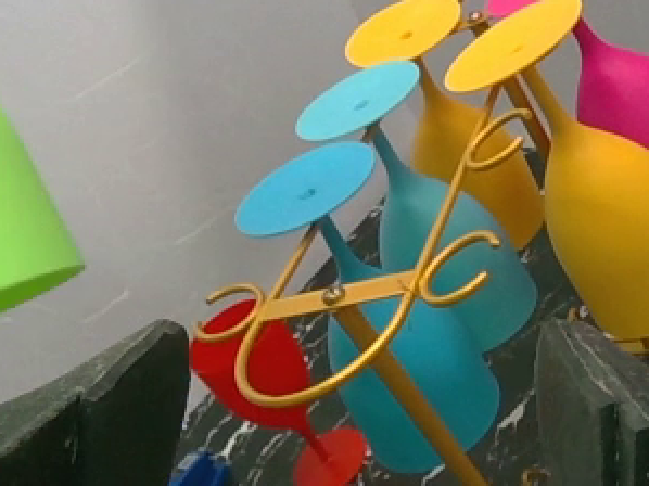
Q1. Camera distance of the spot at pixel column 493, row 202? I need it in centimetres. Use a full sentence.
A1. The spot at pixel column 493, row 202 lies at roughly 55.8cm from the camera.

Q2. From this vantage point, how far off is the spot at pixel column 452, row 228? I need it in centimetres. Use a full sentence.
A2. The spot at pixel column 452, row 228 has a depth from the camera of 47.0cm.

Q3. Is the camera more than 60cm away from the spot at pixel column 244, row 278? Return a boolean.
A3. True

Q4. distance from camera to the spot at pixel column 309, row 55? I need it in centimetres. Use a full sentence.
A4. The distance from the camera to the spot at pixel column 309, row 55 comes out to 104.6cm.

Q5. Could you work out the distance between the spot at pixel column 493, row 202 and the spot at pixel column 244, row 278? I need it in centimetres. Reply in plain English.
A5. Straight-line distance, the spot at pixel column 493, row 202 to the spot at pixel column 244, row 278: 50.8cm.

